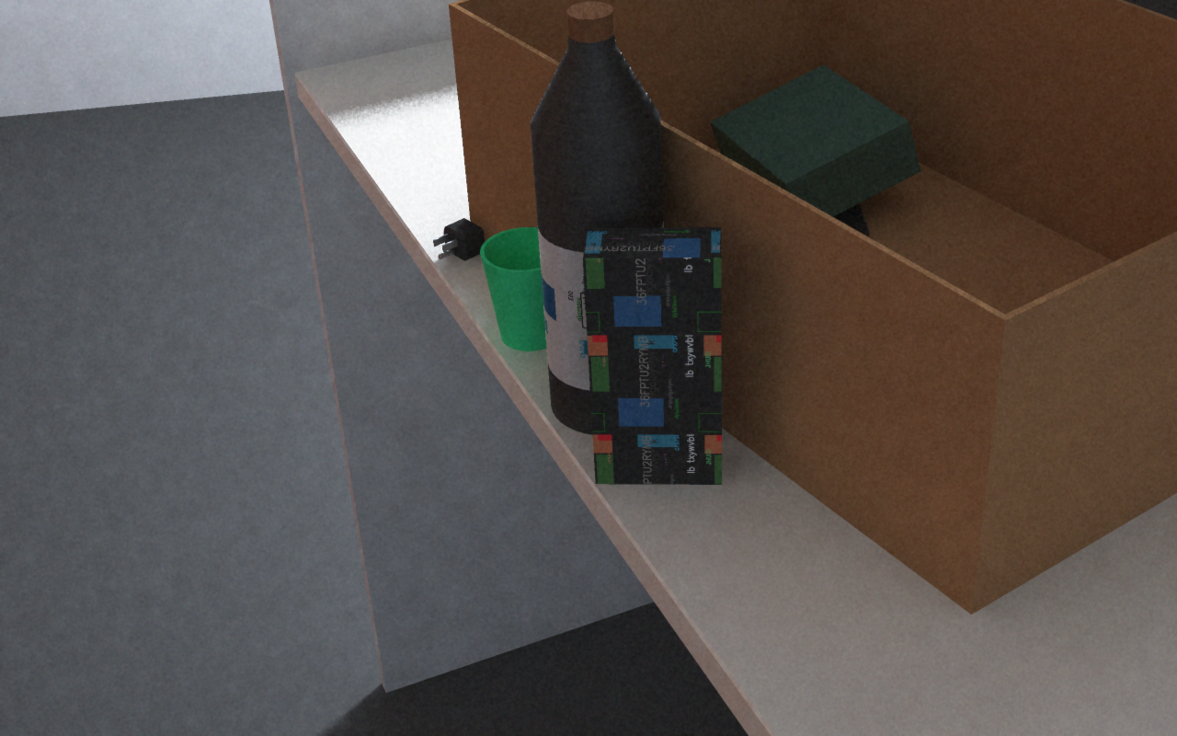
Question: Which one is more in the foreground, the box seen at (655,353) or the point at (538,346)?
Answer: The box seen at (655,353), by the look of it.

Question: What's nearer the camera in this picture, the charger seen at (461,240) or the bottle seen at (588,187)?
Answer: It looks like the bottle is nearer.

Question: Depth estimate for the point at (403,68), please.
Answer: Around 176 cm.

